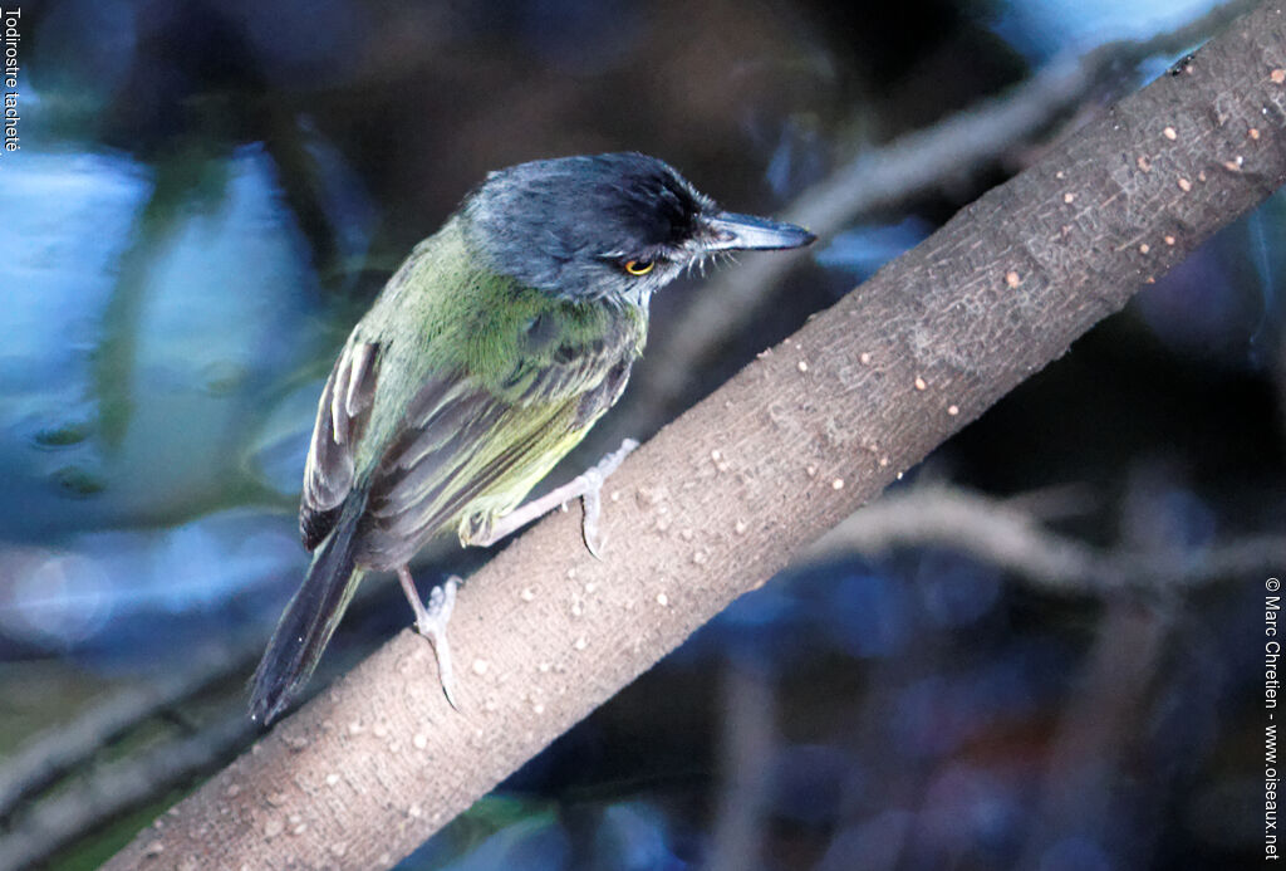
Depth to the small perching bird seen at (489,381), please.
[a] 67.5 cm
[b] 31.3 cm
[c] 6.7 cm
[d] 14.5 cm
[d]
